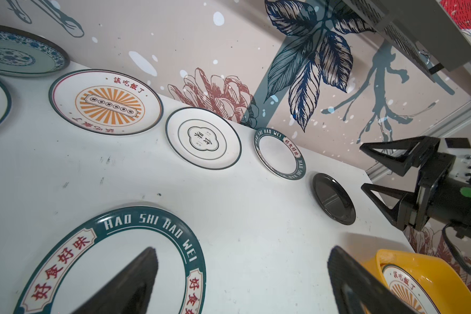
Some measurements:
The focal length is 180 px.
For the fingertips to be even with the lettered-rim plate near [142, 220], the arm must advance 13.0 cm.
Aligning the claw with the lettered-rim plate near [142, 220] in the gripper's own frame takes 14.1 cm left and 11.0 cm down.
